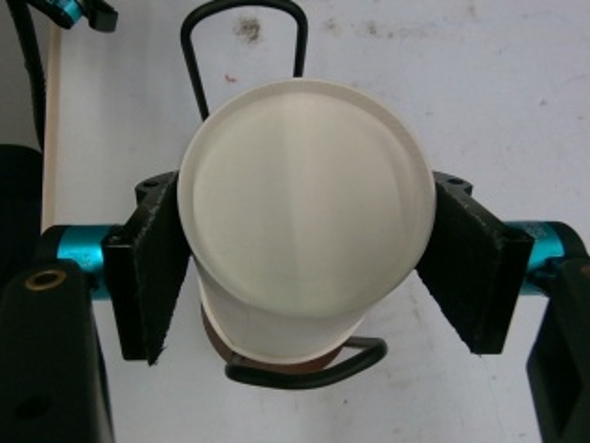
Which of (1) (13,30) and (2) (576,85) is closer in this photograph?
(2) (576,85)

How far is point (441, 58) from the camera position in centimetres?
36.4

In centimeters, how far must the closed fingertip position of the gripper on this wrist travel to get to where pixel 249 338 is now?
3.0

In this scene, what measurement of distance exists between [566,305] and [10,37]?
1406 millimetres

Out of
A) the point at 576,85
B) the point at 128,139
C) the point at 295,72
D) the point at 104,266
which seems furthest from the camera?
the point at 576,85

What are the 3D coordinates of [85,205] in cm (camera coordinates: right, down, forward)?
(-16.1, -1.2, 29.6)

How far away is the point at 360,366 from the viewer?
0.159 metres

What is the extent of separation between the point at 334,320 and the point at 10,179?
55.2 cm

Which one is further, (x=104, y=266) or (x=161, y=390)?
(x=161, y=390)

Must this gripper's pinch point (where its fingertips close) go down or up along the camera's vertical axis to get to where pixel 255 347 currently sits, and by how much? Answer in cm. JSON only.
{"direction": "down", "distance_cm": 3.3}

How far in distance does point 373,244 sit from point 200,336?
21.3cm

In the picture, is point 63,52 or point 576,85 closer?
point 63,52

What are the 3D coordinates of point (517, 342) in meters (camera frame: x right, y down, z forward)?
(0.156, 0.085, 0.293)

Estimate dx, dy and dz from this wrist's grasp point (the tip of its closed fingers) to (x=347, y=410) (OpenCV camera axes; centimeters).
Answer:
(3.4, 12.0, 15.7)

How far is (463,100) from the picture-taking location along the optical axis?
1.155 feet

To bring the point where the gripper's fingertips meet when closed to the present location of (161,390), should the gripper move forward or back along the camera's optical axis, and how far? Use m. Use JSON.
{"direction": "forward", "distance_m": 0.150}

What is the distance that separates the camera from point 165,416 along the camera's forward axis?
0.258 metres

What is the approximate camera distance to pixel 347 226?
96 mm

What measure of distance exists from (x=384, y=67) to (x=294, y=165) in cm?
29.3

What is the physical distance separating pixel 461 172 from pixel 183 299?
0.238 m

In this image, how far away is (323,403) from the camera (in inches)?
10.62

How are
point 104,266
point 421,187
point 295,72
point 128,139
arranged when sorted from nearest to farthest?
point 104,266, point 421,187, point 295,72, point 128,139

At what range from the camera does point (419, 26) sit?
373 mm

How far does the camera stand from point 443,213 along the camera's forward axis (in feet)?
0.322

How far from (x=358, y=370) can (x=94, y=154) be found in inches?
10.37

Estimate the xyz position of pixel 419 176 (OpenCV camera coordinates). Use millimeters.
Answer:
(30, -11, 100)

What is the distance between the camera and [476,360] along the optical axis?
11.31 inches
